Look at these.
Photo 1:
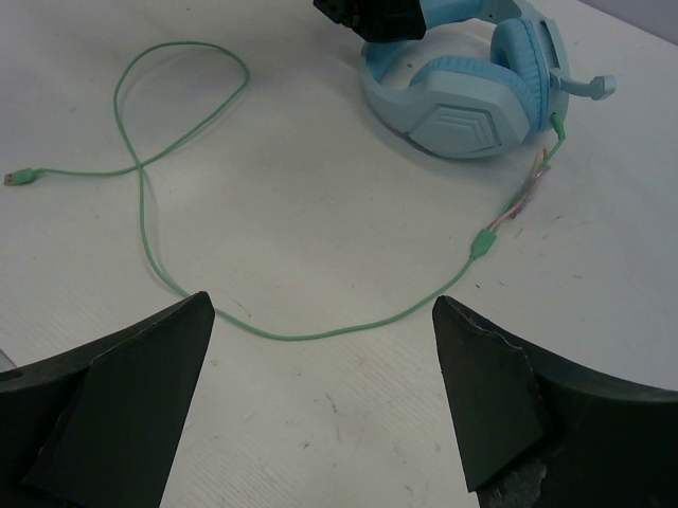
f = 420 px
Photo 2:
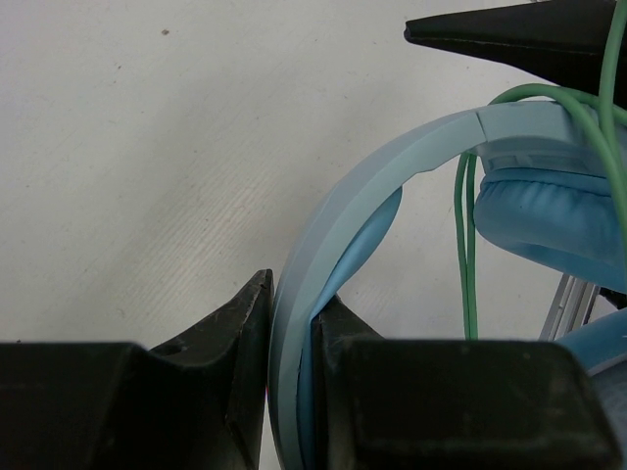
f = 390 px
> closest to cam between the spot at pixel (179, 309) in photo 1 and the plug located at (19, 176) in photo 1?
The spot at pixel (179, 309) in photo 1
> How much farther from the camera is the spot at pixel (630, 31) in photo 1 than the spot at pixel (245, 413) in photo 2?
15.9 in
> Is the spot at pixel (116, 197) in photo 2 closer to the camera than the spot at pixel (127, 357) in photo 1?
No
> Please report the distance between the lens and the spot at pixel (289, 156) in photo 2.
14.2 in
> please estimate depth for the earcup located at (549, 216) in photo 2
4.8 in
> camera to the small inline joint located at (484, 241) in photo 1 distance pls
14.8 in
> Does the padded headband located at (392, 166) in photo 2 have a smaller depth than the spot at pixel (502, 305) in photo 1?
Yes
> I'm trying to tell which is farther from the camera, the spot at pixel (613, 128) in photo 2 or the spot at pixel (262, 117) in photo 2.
The spot at pixel (262, 117) in photo 2
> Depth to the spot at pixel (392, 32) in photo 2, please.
16.9 in
